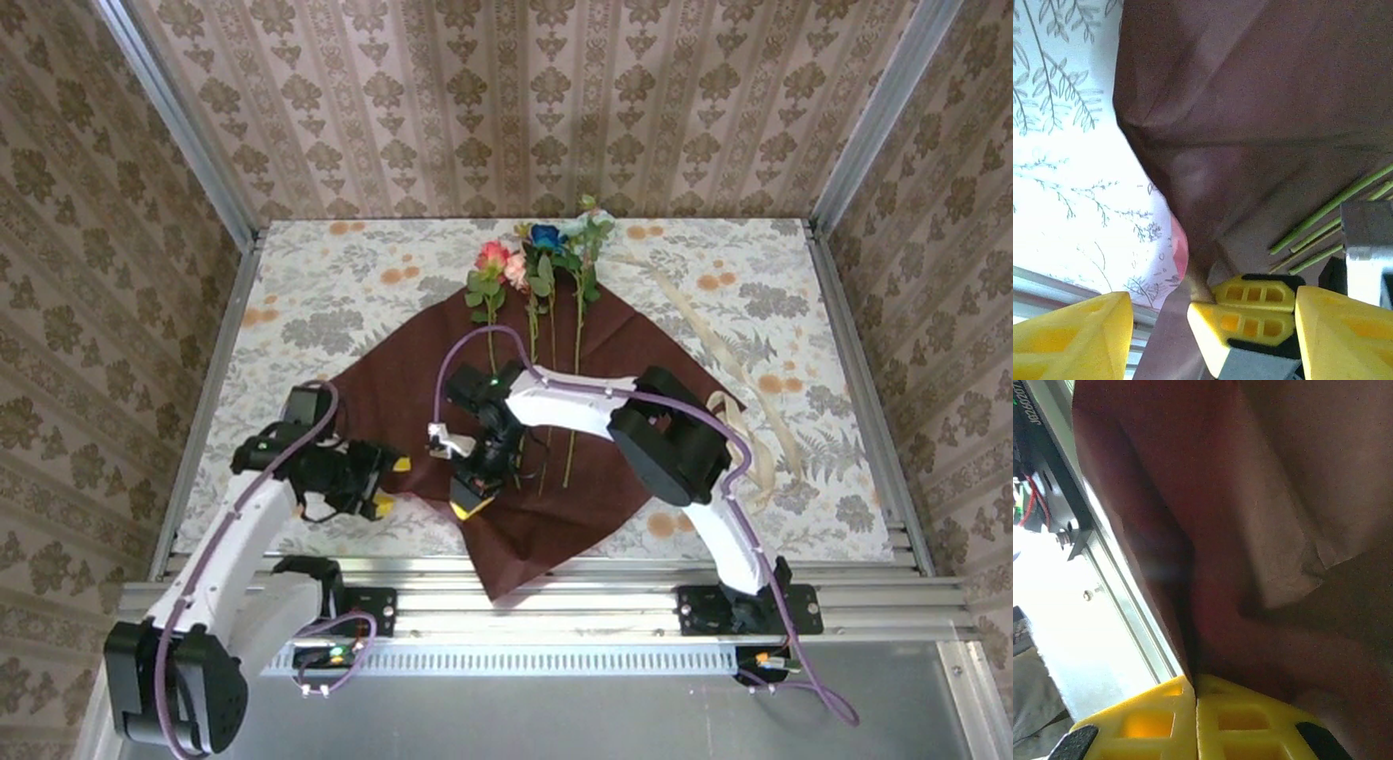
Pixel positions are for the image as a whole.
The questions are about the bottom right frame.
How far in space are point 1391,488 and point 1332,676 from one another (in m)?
0.055

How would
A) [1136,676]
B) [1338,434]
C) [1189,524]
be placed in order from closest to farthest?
[1338,434]
[1189,524]
[1136,676]

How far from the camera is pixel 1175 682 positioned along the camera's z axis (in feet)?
0.268

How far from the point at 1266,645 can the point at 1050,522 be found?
0.202 m

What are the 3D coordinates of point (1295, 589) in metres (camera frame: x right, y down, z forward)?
(0.027, 0.006, 0.091)

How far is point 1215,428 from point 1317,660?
74mm

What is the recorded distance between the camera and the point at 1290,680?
98 millimetres

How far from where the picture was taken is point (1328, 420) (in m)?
0.075

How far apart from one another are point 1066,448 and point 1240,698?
0.611 feet

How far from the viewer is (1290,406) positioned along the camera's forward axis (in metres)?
0.079

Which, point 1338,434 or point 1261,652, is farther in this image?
point 1261,652

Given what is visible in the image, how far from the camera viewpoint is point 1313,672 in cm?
9.6

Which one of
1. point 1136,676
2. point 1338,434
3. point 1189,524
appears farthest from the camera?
point 1136,676

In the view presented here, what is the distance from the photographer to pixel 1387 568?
78mm

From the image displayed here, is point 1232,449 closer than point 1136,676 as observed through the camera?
Yes

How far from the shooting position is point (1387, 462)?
2.76 inches

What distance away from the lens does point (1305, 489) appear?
0.084 meters

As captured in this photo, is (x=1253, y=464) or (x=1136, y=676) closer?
(x=1253, y=464)

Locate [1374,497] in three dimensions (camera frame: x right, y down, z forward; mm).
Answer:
(41, -17, 75)

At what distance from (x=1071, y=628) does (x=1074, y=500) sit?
7.83 inches

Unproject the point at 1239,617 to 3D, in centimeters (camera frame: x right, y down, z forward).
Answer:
(1.1, 1.5, 9.8)

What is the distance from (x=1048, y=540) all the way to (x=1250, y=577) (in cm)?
24.8

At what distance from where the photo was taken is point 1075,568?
0.846ft
